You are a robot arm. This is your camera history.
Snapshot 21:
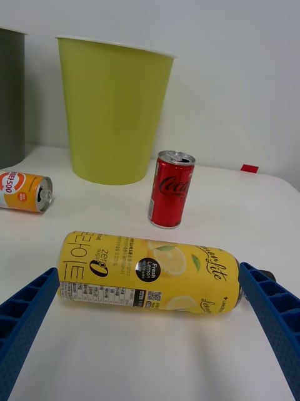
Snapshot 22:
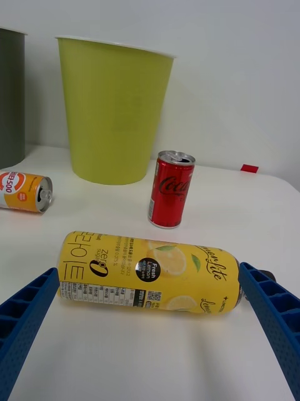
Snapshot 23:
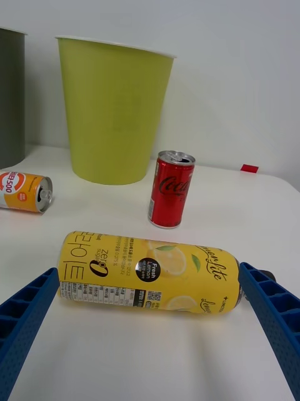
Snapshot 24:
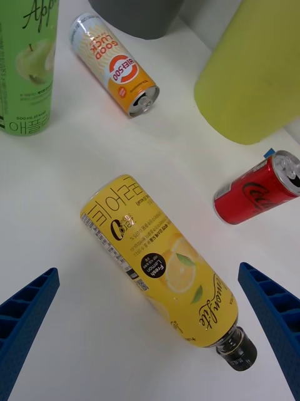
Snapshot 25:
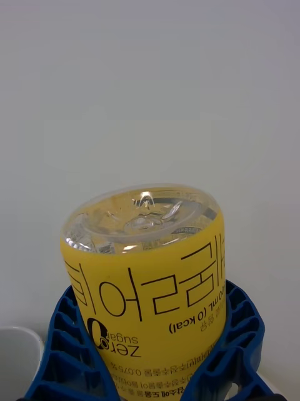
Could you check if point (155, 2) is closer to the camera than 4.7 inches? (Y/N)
N.

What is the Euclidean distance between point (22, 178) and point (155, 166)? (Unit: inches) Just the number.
6.4

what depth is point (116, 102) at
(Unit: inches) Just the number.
10.4

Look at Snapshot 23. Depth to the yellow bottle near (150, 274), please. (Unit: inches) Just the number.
8.3

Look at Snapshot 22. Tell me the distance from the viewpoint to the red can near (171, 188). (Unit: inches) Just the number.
12.9

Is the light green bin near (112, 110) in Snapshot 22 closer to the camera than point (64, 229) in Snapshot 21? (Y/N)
N.

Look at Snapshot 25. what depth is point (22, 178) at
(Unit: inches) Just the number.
11.6

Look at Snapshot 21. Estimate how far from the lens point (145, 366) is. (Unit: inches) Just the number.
7.7

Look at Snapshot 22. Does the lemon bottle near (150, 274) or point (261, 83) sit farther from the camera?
point (261, 83)

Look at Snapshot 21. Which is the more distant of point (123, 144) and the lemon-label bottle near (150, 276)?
point (123, 144)

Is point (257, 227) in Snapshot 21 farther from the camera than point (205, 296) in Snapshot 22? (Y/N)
Y.

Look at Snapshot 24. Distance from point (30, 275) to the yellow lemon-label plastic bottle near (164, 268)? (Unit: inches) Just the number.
4.6

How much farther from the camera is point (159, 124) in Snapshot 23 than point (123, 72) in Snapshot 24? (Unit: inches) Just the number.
11.3

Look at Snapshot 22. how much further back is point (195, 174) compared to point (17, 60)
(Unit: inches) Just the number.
6.3

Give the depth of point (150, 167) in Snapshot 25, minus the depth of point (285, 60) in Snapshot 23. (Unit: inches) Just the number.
-9.7

